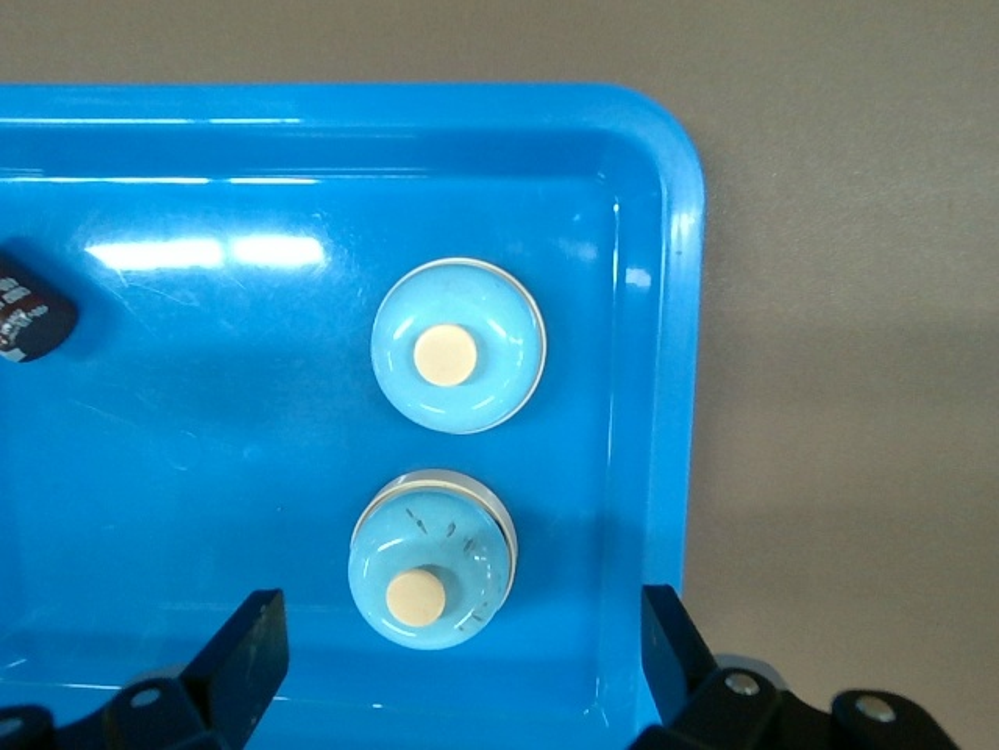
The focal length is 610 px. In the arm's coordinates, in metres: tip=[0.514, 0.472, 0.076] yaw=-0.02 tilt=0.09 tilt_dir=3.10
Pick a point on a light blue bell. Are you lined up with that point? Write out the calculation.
Light blue bell: pixel (430, 560)
Going straight down, the gripper lands at: (483, 534)
Gap right in the image ≈ -0.017 m
Gap up in the image ≈ -0.006 m
Image right, in the arm's axes = (cos(yaw), sin(yaw)) = (cos(-0.02), sin(-0.02)) = (1.000, -0.020)
Image up, in the arm's axes = (-sin(yaw), cos(yaw)) = (0.020, 1.000)
Move = gap right × image right + gap up × image up = -0.017 × (1.000, -0.020) + (-0.006) × (0.020, 1.000) = (-0.017, -0.006) m
New position = tip + move = (0.514, 0.472) + (-0.017, -0.006) = (0.497, 0.466) m
Length of the move = √((-0.017)² + (-0.006)²) = 0.018 m
Lined up (within 0.02 m)? 0.018 < 0.02, so yes
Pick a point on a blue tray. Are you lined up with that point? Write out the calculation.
Blue tray: pixel (664, 313)
Going straight down, the gripper lands at: (483, 534)
Gap right in the image ≈ 0.060 m
Gap up in the image ≈ 0.075 m
Image right, in the arm's axes = (cos(yaw), sin(yaw)) = (cos(-0.02), sin(-0.02)) = (1.000, -0.020)
Image up, in the arm's axes = (-sin(yaw), cos(yaw)) = (0.020, 1.000)
Move = gap right × image right + gap up × image up = 0.060 × (1.000, -0.020) + 0.075 × (0.020, 1.000) = (0.061, 0.074) m
New position = tip + move = (0.514, 0.472) + (0.061, 0.074) = (0.575, 0.546) m
Length of the move = √(0.061² + 0.074²) = 0.096 m
Lined up (within 0.02 m)? 0.096 ≥ 0.02, so no
